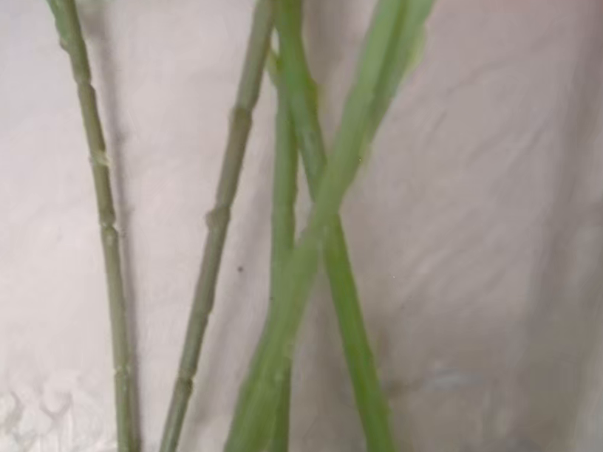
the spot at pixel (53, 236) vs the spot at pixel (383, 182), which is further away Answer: spot at pixel (53, 236)
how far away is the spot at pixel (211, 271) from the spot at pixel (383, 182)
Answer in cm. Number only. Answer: 4.5
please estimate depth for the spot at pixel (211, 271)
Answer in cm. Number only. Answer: 12.1
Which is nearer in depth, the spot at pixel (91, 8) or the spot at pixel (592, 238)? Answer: spot at pixel (592, 238)
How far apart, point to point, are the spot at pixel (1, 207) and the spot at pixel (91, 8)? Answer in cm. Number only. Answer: 6.4
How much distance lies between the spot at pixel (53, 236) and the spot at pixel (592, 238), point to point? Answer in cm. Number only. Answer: 13.2
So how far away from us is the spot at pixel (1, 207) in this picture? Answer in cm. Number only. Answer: 14.9
